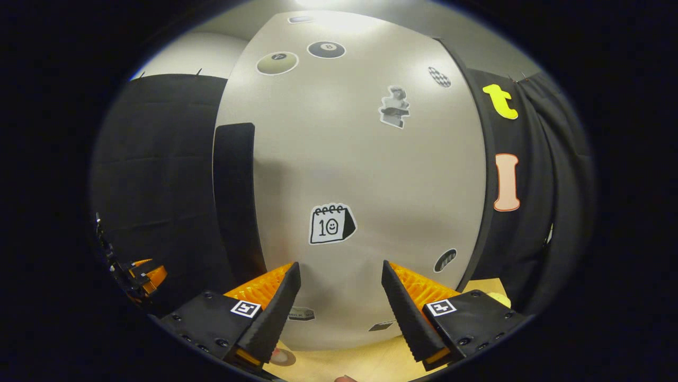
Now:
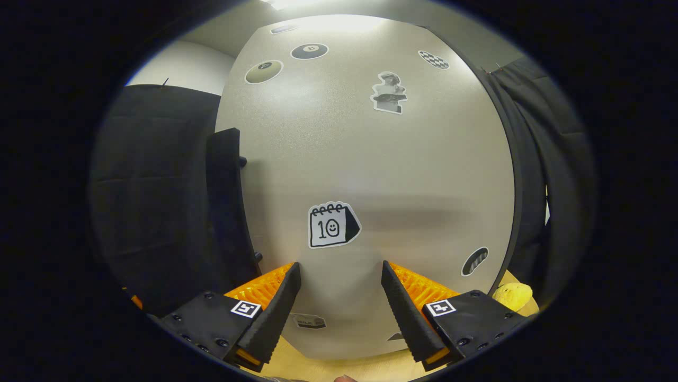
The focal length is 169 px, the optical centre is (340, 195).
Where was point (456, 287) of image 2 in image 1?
hidden
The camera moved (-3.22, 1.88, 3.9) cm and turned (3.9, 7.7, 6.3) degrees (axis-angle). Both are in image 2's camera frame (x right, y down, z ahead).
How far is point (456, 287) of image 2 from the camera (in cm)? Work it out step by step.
Match in image 1: hidden, so can't triangulate
Depth ≈ 15.1 cm
